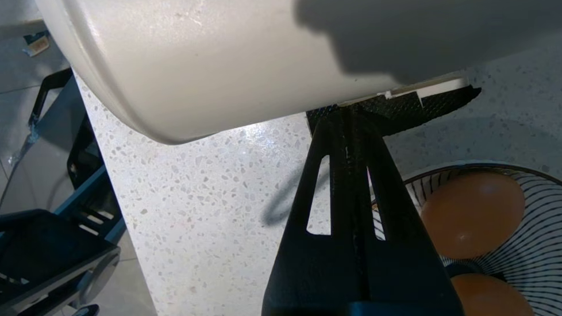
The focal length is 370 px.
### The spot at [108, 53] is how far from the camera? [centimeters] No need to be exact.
6

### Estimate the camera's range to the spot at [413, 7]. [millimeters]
56

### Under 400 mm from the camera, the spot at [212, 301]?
Yes.

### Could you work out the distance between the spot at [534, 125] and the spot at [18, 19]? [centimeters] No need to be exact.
32

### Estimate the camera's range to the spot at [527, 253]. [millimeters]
227

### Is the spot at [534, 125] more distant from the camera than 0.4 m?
No.

